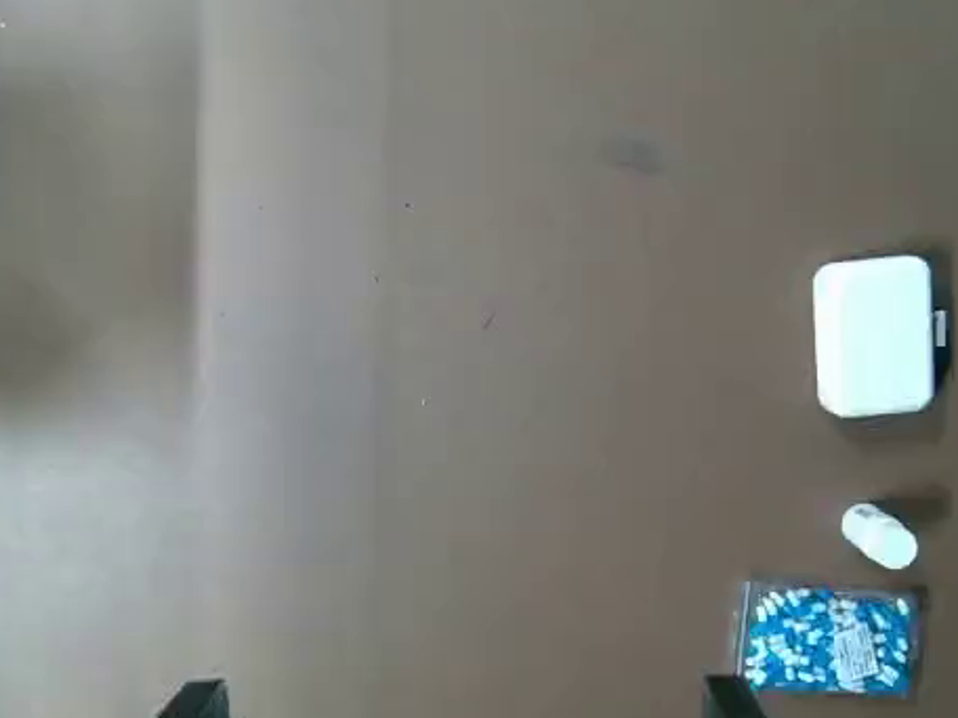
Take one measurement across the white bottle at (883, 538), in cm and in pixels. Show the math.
Actual size ≈ 5.5 cm
Edge pixels: (850, 511), (911, 562)
Size in pixels = √((911 - 850)² + (562 - 511)²) = 80 px
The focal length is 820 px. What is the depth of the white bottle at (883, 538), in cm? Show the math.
Depth = focal length · actual size / size in pixels = 820 · 5.5 / 80 = 56.4 cm
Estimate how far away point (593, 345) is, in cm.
58.7
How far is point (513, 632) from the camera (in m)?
0.620
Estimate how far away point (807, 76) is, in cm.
55.8
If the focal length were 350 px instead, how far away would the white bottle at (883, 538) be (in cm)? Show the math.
Depth = focal length · actual size / size in pixels = 350 · 5.5 / 80 = 24.1 cm
